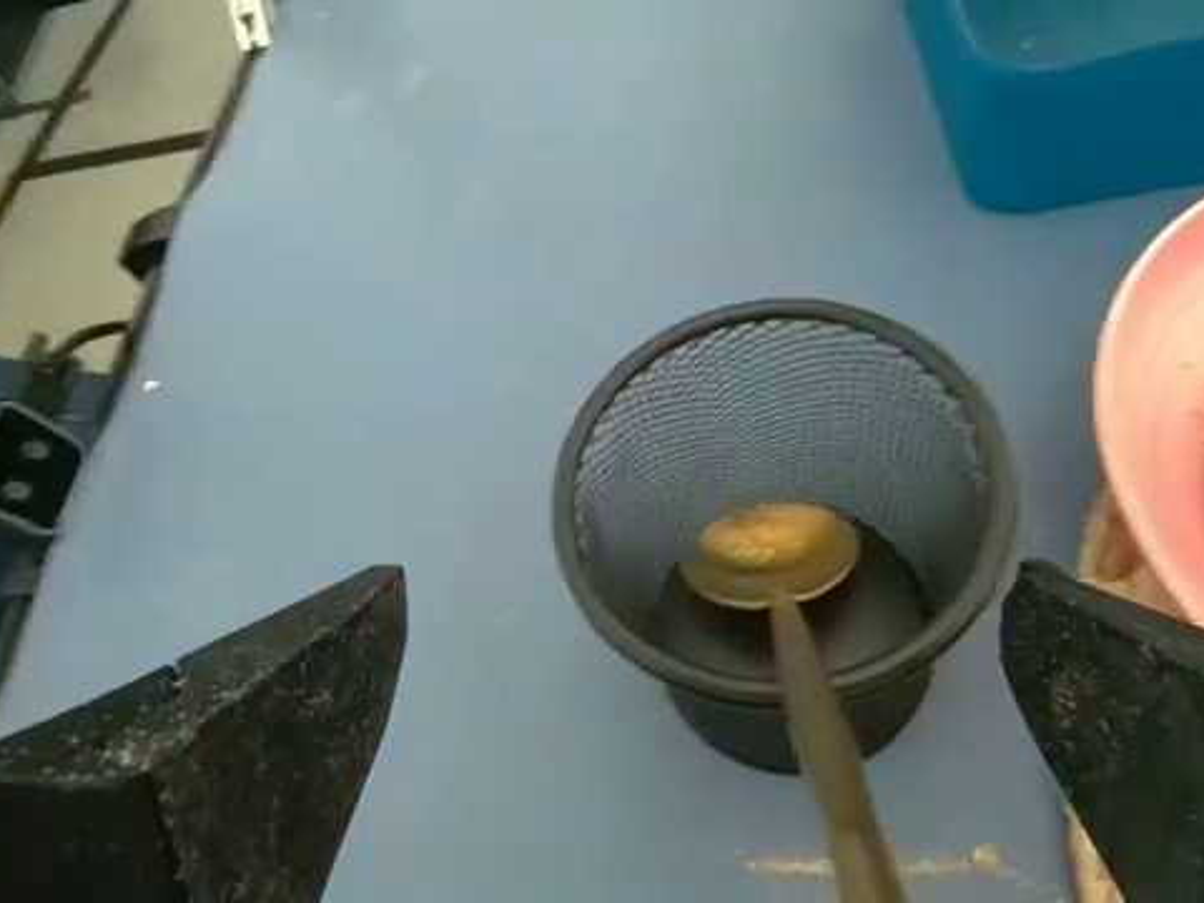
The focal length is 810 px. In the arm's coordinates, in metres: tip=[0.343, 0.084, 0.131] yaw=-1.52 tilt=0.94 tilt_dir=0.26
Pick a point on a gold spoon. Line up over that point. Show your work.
Gold spoon: at (773, 558)
Going straight down, the gripper lands at: (742, 676)
Gap right in the picture ≈ 0.003 m
Gap up in the picture ≈ 0.051 m
Picture right, in the arm's axes = (cos(yaw), sin(yaw)) = (cos(-1.52), sin(-1.52)) = (0.051, -0.999)
Picture up, in the arm's axes = (-sin(yaw), cos(yaw)) = (0.999, 0.051)
Move = gap right * picture right + gap up * picture up = 0.003 * (0.051, -0.999) + 0.051 * (0.999, 0.051) = (0.051, 0.000) m
Target = tip + move = (0.343, 0.084) + (0.051, 0.000) = (0.394, 0.084) m
Length of the move = sqrt(0.051^2 + 0.000^2) = 0.051 m
Lined up already (within 0.02 m)? 0.051 >= 0.02, so no
